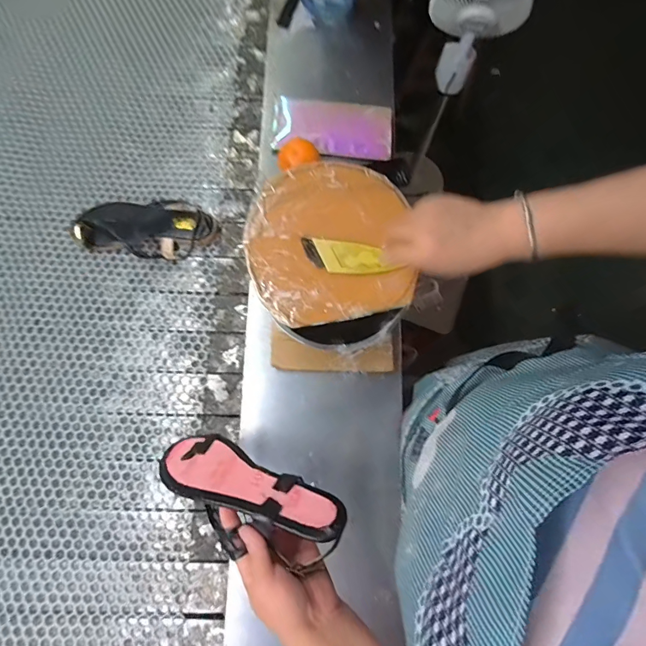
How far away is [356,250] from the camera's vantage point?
541mm

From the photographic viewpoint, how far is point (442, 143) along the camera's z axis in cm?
165.2

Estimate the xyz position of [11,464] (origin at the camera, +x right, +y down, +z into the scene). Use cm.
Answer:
(-45.0, 20.4, 55.7)

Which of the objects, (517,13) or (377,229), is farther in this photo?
(517,13)

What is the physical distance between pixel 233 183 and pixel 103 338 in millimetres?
340

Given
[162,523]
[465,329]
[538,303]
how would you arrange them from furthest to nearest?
1. [465,329]
2. [538,303]
3. [162,523]

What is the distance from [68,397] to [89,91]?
57.1 centimetres

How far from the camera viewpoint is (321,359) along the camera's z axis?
1.909ft

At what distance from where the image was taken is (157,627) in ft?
1.68

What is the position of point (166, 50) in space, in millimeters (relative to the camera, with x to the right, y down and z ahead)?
(-303, -528, 746)

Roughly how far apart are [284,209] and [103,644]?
0.63m

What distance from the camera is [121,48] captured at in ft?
2.44

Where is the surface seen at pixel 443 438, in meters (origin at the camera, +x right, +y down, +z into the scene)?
(0.107, 0.102, 0.341)

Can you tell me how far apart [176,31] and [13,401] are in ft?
2.40

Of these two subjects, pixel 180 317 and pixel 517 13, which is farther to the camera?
pixel 517 13

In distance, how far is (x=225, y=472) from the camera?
0.41 metres

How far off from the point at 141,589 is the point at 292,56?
0.91 metres

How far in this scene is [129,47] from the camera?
74.6 centimetres

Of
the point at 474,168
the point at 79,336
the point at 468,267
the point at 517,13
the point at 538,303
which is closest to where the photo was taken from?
the point at 468,267

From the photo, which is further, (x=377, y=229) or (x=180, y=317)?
(x=180, y=317)

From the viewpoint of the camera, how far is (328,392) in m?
0.60

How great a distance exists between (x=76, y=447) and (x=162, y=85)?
0.66 m

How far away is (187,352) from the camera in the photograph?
1.996 ft
